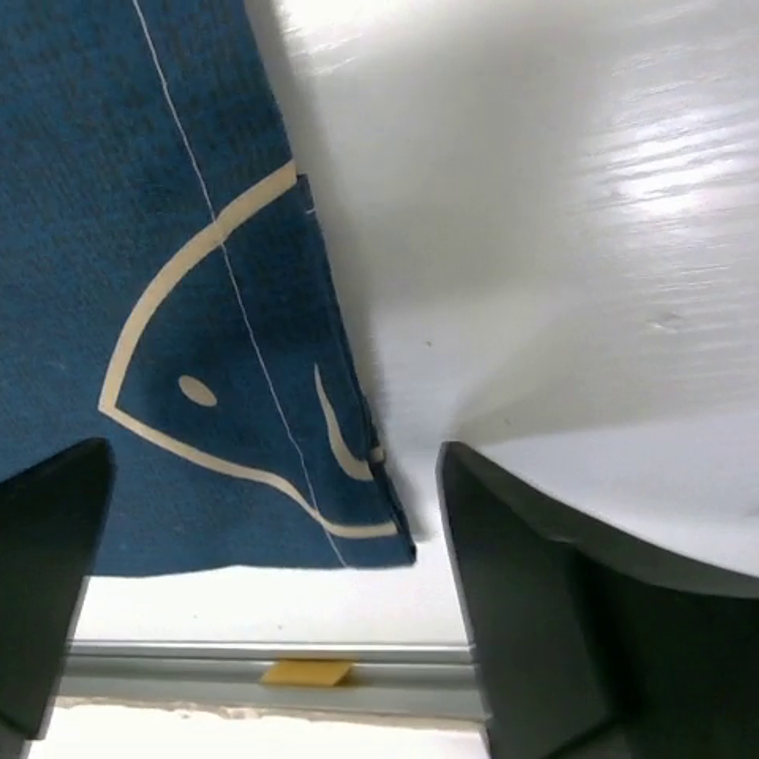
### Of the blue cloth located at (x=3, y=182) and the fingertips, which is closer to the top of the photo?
the blue cloth located at (x=3, y=182)

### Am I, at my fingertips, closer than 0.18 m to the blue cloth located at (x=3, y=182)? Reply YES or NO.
YES

